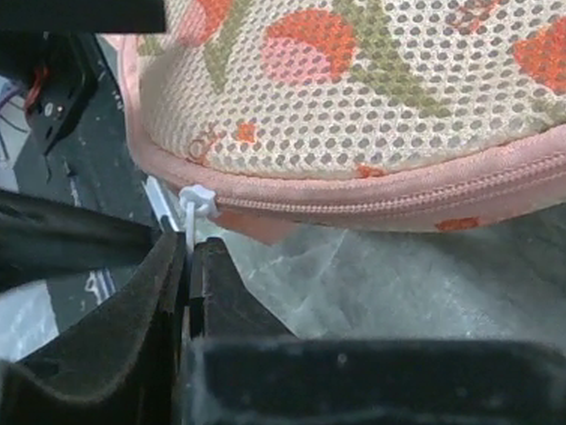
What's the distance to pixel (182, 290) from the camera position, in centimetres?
10.7 cm.

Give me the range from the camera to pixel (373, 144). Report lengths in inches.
5.0 in.

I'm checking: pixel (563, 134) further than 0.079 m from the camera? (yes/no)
Yes.

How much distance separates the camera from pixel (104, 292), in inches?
13.8 in.

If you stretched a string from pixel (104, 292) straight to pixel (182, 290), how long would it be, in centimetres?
25.8 cm.

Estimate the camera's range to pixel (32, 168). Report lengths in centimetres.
46.0 cm.

